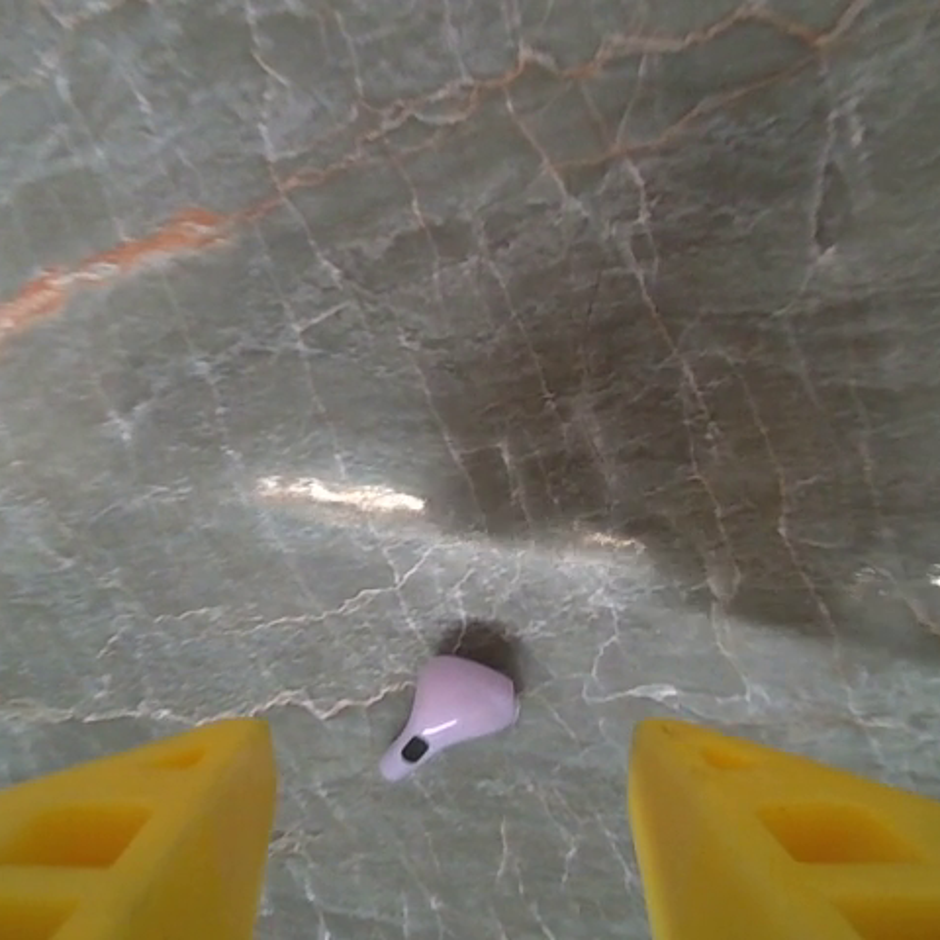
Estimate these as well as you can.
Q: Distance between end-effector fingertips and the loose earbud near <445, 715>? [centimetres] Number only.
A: 2.5
